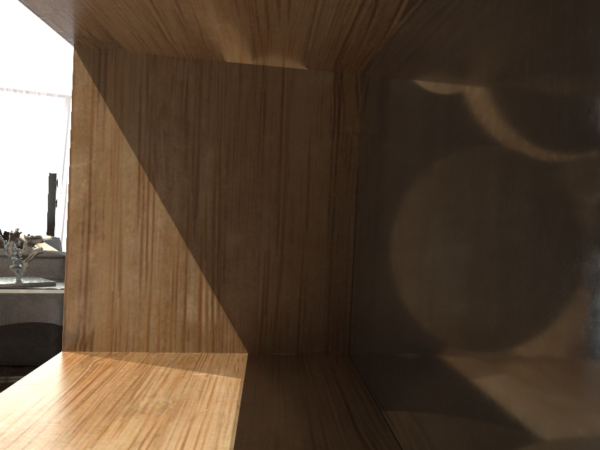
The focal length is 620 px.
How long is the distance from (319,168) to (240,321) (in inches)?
6.7

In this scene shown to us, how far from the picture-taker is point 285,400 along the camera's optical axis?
0.47 meters

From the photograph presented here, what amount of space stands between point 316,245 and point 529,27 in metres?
0.43

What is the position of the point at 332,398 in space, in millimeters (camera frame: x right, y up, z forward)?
(25, -133, 478)

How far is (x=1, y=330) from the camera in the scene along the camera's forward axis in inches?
152

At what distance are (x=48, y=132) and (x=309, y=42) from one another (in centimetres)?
955

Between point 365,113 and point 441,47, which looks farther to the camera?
point 365,113

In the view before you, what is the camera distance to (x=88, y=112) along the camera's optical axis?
2.01 feet

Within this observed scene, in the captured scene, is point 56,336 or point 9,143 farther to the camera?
point 9,143

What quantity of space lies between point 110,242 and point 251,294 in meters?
0.14

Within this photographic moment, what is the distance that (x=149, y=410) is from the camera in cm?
44

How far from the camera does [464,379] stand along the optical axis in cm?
26

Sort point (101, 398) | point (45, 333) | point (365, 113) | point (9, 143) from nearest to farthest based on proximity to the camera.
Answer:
point (101, 398) < point (365, 113) < point (45, 333) < point (9, 143)

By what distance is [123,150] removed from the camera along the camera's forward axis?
616mm

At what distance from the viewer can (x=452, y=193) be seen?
0.95 ft

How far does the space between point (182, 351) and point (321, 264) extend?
16 cm

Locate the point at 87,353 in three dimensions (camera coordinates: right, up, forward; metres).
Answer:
(-0.20, -0.12, 0.61)

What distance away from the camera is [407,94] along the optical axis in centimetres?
40

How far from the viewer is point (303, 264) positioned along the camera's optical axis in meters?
0.63

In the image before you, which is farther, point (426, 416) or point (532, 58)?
point (426, 416)

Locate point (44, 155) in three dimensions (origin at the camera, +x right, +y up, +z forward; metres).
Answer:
(-3.54, 0.97, 9.29)

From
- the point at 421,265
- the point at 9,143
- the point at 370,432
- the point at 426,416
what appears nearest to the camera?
the point at 426,416

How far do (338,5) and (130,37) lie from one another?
214 millimetres
